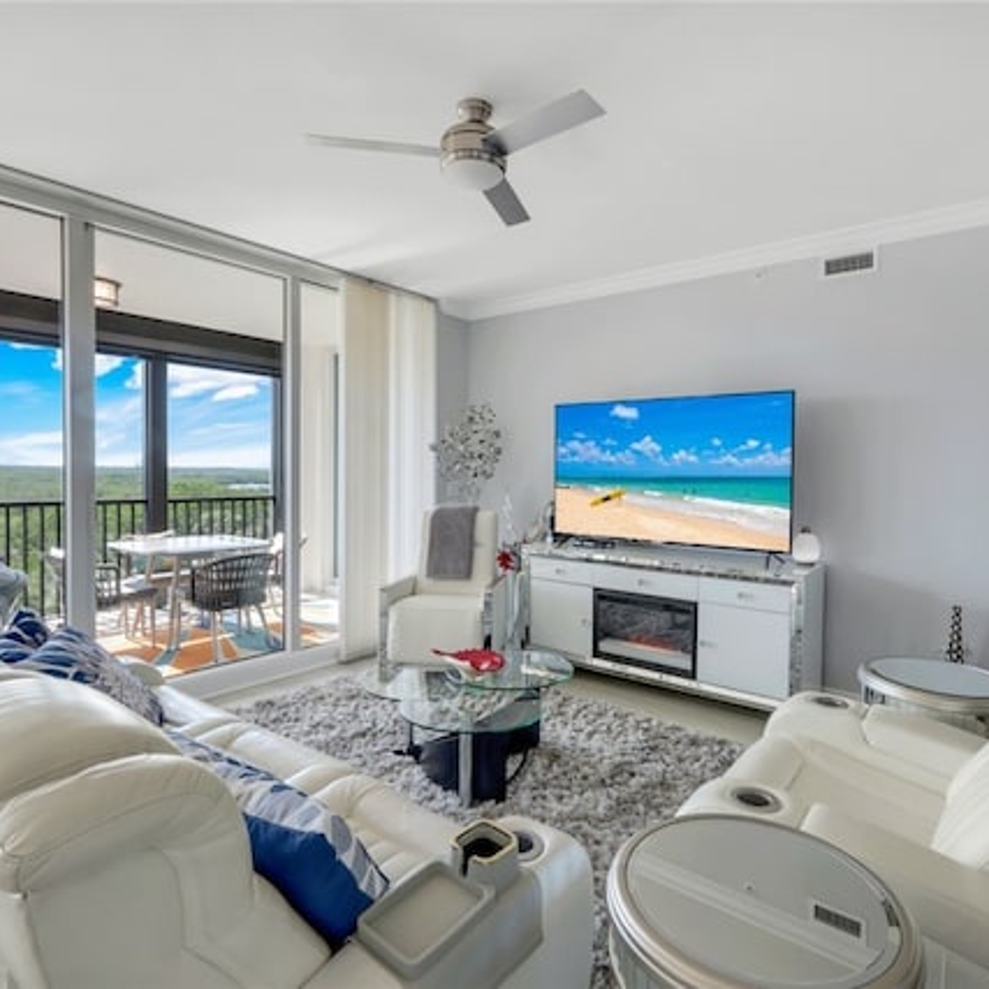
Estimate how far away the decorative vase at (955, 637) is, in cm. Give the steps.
Edges: (955, 604), (955, 663)
Actual span ≈ 27.6 cm
Span in the image = 663 - 604 = 59 px
Focal length ≈ 640 px
Distance from the camera = focal length × actual span / span in the image = 640 × 27.6 / 59 = 299.4 cm
